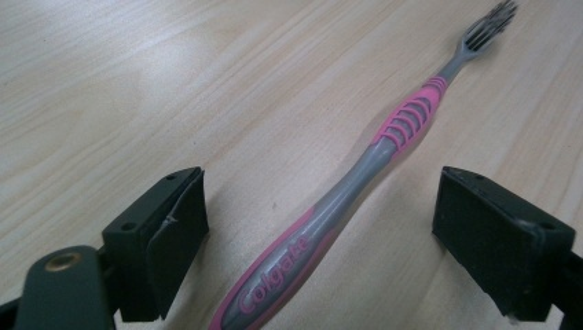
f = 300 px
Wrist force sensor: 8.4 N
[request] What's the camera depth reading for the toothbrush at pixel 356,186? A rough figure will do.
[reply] ~100 mm
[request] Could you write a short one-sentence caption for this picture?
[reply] A toothbrush lies on a pale wooden surface between two black gripper fingers.
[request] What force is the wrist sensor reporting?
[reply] The wrist sensor is reporting a force of 8.4 N.
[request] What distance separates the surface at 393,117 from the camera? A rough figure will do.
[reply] ~113 mm
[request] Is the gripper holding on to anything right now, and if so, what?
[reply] Nothing, its jaws are open
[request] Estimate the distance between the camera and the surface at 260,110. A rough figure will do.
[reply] ~129 mm
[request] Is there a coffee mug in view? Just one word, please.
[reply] No
